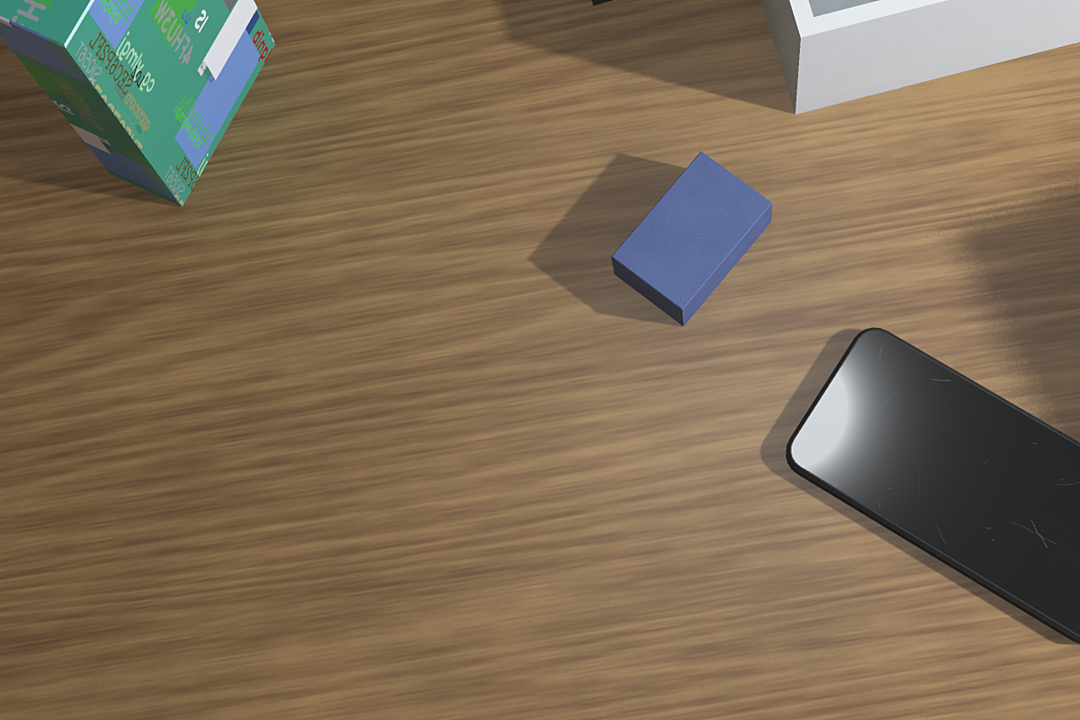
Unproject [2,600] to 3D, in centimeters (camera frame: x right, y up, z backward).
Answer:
(-22.0, -9.9, -83.2)

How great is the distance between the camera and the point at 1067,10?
824mm

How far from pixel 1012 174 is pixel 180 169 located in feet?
1.140

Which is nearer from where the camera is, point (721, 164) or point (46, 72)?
point (46, 72)

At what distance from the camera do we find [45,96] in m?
0.895

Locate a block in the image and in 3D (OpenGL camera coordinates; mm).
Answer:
[692,238], at (62, 49, -825)

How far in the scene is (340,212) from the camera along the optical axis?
86.7cm

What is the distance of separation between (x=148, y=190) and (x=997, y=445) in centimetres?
37.2

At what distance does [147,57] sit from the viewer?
78.3 centimetres

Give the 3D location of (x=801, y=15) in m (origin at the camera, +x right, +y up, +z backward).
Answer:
(0.102, 0.134, -0.792)

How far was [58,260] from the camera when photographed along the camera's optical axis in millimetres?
873

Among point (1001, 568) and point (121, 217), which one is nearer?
point (1001, 568)

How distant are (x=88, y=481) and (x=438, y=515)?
148 millimetres

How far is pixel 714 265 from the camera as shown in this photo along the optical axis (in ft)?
2.693

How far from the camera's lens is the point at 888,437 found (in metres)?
0.809

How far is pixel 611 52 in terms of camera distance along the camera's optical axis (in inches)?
34.51
